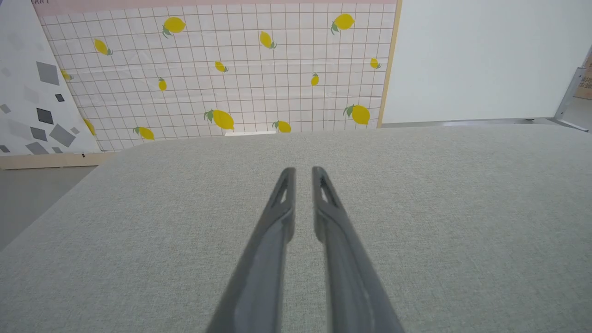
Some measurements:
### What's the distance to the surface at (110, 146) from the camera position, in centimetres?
Roughly 101.4 centimetres.

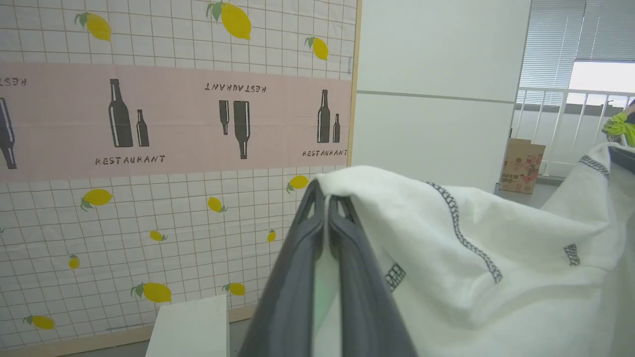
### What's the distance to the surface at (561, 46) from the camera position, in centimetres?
Roughly 251.8 centimetres.

